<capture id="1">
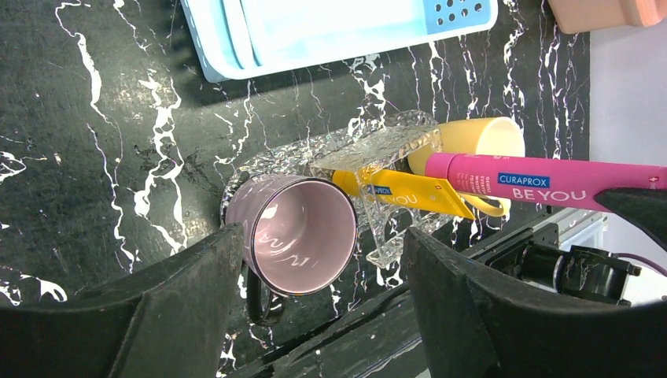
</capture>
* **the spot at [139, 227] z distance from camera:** 275 mm.
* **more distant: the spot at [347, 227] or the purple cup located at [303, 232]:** The purple cup located at [303, 232].
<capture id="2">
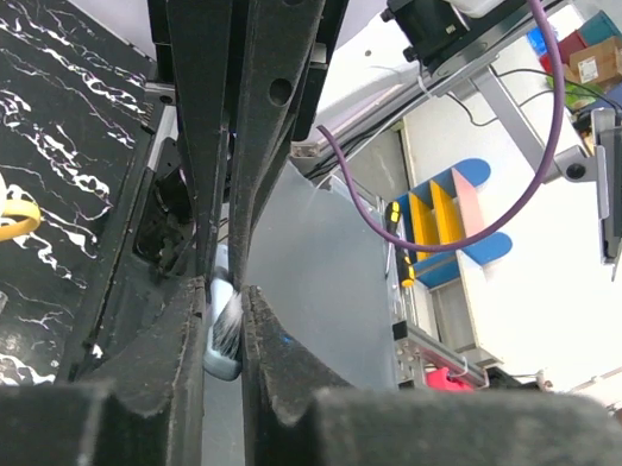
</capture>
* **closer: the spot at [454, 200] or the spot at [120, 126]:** The spot at [120, 126].
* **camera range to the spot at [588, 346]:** 2306 mm.
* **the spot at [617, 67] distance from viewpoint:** 3016 mm.
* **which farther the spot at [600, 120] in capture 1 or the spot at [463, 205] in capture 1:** The spot at [600, 120] in capture 1.
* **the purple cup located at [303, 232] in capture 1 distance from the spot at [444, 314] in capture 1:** 229 mm.
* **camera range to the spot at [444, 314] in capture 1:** 98 mm.
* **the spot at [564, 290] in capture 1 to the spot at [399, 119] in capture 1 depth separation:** 75 mm.
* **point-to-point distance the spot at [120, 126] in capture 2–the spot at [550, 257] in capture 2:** 2385 mm.
